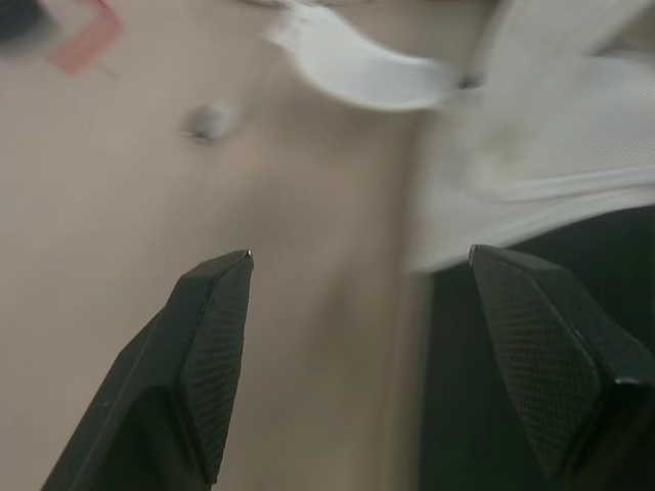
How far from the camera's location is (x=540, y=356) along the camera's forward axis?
0.070 meters

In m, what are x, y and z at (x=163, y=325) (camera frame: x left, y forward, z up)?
(0.028, 0.066, -0.014)

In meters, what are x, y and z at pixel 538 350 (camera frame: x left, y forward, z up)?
(-0.036, 0.070, -0.020)

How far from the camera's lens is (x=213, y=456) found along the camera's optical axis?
0.068 m

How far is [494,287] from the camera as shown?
89 mm

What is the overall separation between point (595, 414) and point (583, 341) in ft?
0.034

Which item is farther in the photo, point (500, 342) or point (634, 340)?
point (500, 342)

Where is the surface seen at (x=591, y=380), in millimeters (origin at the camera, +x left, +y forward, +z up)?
(-38, 58, -20)

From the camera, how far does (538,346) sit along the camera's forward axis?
0.070m

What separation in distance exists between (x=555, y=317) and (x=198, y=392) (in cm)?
5.8

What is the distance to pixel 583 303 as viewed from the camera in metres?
0.066

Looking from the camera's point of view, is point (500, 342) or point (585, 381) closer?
point (585, 381)

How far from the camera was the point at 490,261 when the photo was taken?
91 mm

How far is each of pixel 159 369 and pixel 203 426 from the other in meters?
0.013

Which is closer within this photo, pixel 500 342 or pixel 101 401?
pixel 101 401

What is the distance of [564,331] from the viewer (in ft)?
0.208

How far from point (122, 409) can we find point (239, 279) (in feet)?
0.126

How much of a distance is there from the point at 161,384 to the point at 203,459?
0.71 inches

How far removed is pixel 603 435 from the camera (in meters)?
0.058

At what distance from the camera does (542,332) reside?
0.069 m

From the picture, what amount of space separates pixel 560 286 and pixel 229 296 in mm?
61
